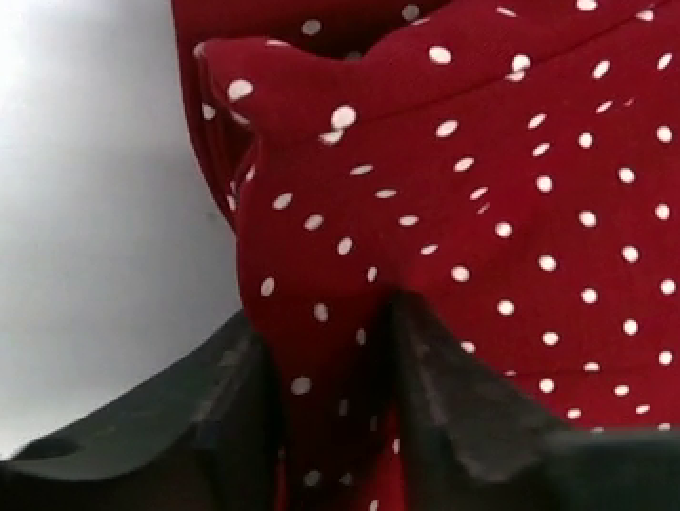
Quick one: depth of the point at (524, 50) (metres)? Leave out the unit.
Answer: 0.130
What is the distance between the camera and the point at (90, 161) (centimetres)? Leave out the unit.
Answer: 12.5
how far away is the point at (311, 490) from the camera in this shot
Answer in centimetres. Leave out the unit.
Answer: 13.7
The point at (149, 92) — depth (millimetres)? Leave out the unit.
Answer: 124
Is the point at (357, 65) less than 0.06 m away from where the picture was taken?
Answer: Nope
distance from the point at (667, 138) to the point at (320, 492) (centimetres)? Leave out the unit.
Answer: 10.0
